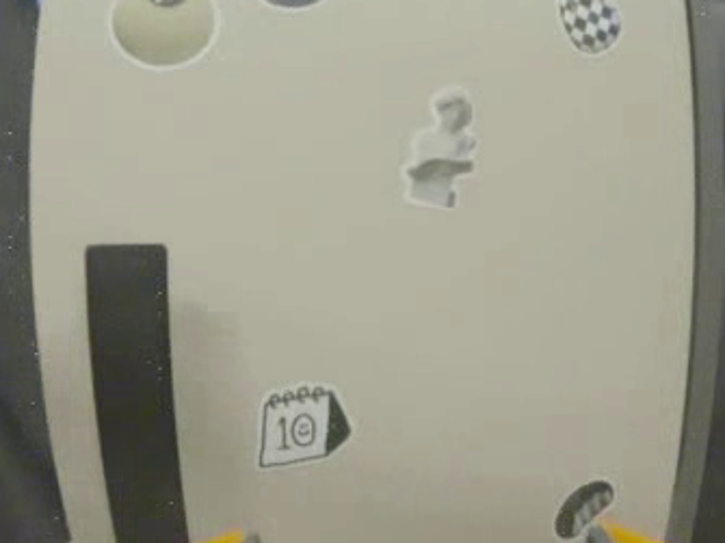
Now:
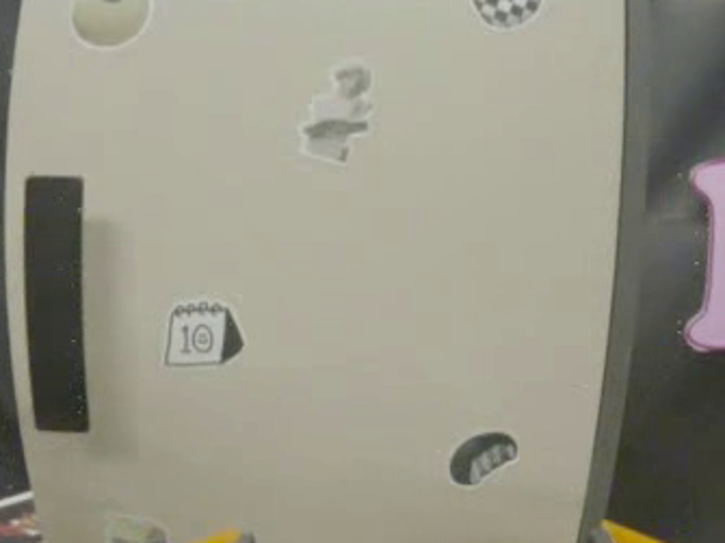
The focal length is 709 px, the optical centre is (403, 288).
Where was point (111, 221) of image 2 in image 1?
moved
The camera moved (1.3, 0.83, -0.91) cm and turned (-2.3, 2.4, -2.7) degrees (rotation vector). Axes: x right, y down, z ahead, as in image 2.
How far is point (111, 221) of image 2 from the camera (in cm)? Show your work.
Match in image 1: it moved, so can't triangulate
Depth by eye ≈ 21.5 cm
